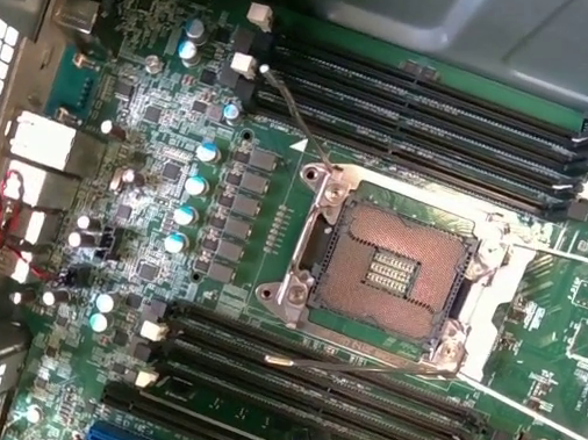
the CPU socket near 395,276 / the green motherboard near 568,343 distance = 3.2 in
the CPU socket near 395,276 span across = 3.4 in
